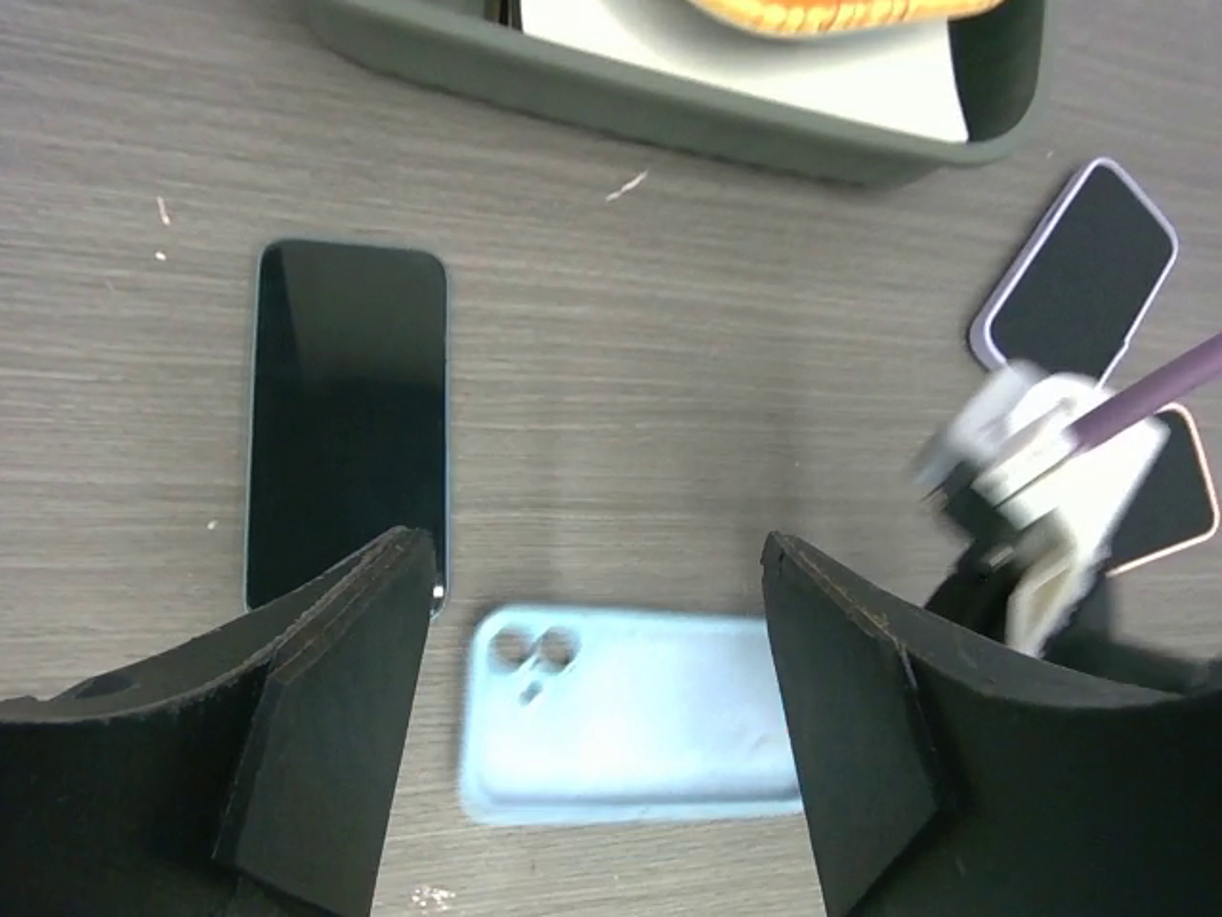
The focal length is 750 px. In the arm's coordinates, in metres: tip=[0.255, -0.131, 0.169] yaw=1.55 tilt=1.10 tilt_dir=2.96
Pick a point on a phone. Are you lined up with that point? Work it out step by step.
Phone: pixel (348, 421)
Going straight down, the gripper lands at: (484, 583)
Offset right in the image: about -0.054 m
Offset up in the image: about 0.059 m
Image right, in the arm's axes = (cos(yaw), sin(yaw)) = (cos(1.55), sin(1.55)) = (0.021, 1.000)
Image up, in the arm's axes = (-sin(yaw), cos(yaw)) = (-1.000, 0.021)
Move = offset right * image right + offset up * image up = -0.054 * (0.021, 1.000) + 0.059 * (-1.000, 0.021) = (-0.060, -0.053) m
Goal = tip + move = (0.255, -0.131) + (-0.060, -0.053) = (0.195, -0.184) m
Length of the move = sqrt((-0.060)^2 + (-0.053)^2) = 0.080 m
Lined up (within 0.02 m)? 0.080 >= 0.02, so no
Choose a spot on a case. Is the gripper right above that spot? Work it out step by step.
Case: pixel (631, 736)
Going straight down, the gripper lands at: (484, 583)
Offset right in the image: about 0.060 m
Offset up in the image: about -0.060 m
Image right, in the arm's axes = (cos(yaw), sin(yaw)) = (cos(1.55), sin(1.55)) = (0.021, 1.000)
Image up, in the arm's axes = (-sin(yaw), cos(yaw)) = (-1.000, 0.021)
Move = offset right * image right + offset up * image up = 0.060 * (0.021, 1.000) + (-0.060) * (-1.000, 0.021) = (0.061, 0.059) m
Goal = tip + move = (0.255, -0.131) + (0.061, 0.059) = (0.316, -0.072) m
Length of the move = sqrt(0.061^2 + 0.059^2) = 0.085 m
Lined up (within 0.02 m)? 0.085 >= 0.02, so no
